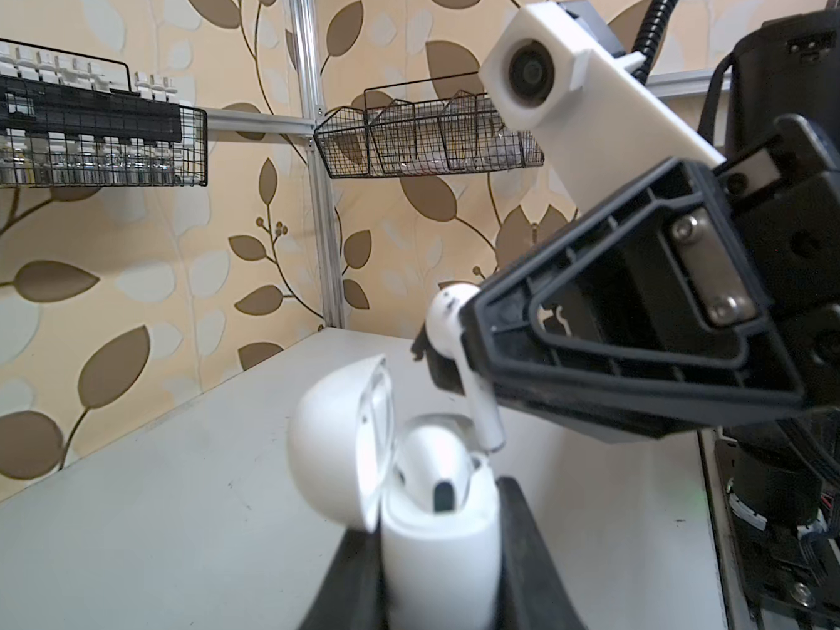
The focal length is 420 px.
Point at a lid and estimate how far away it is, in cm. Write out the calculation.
Location: (342, 421)
Endpoints: (287, 434), (392, 445)
Apparent size = sqrt((392 - 287)**2 + (445 - 434)**2) = 106 px
Physical size ~ 2.0 cm
Depth = focal length * physical size / apparent size = 420 * 2.0 / 106 = 7.9 cm
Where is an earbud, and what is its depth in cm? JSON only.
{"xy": [442, 324], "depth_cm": 9.0}
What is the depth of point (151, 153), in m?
0.47
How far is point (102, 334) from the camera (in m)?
0.57
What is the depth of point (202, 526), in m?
0.41
